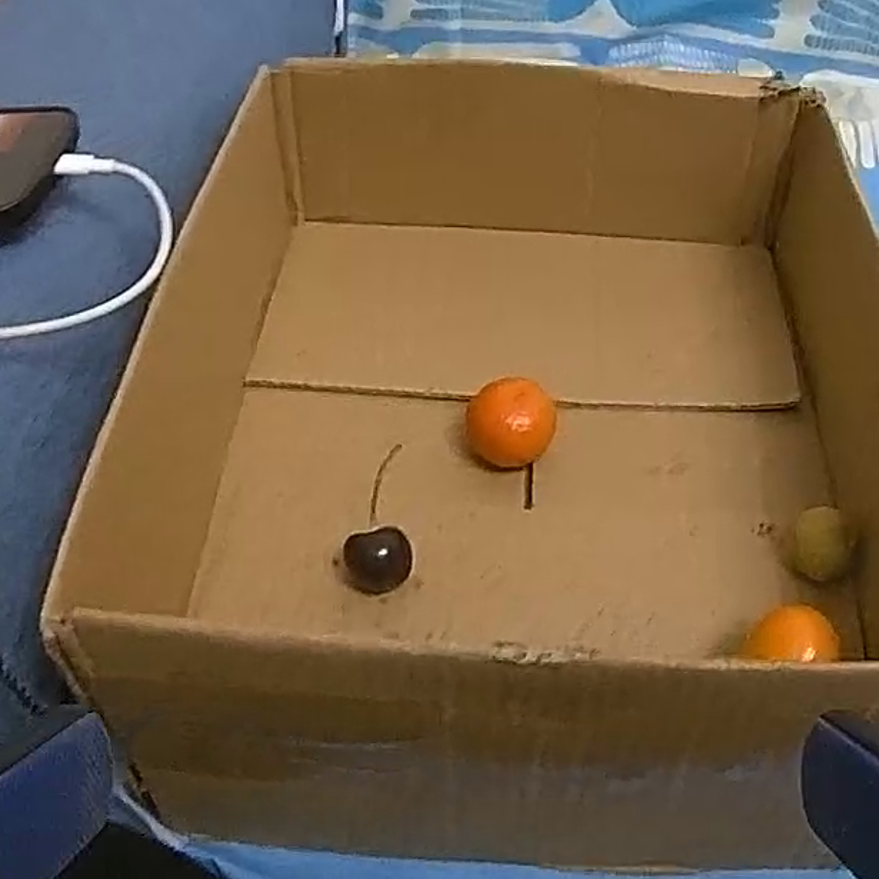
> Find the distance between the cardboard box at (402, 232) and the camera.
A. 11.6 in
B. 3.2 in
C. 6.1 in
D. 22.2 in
D
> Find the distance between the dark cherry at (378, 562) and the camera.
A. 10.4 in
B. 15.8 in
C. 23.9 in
B
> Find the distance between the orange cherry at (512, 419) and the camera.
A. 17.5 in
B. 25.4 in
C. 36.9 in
A
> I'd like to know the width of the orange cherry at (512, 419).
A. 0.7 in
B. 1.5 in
B
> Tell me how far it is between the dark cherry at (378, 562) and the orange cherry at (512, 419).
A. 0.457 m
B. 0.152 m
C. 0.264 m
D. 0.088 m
D
